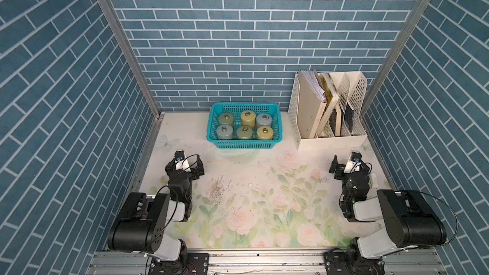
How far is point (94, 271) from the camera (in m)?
0.741
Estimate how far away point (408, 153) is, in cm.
91.4
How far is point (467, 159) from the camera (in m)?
0.661
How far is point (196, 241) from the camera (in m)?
0.803
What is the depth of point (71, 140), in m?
0.672
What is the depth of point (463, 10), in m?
0.677
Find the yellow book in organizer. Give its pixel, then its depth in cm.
(329, 96), 94.3 cm
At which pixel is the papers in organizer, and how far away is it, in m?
(311, 78), 0.963 m
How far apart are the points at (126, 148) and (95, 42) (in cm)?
44.5
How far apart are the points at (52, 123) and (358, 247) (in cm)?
98.0
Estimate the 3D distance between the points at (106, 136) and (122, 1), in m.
0.525
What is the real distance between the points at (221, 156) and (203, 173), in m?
0.193
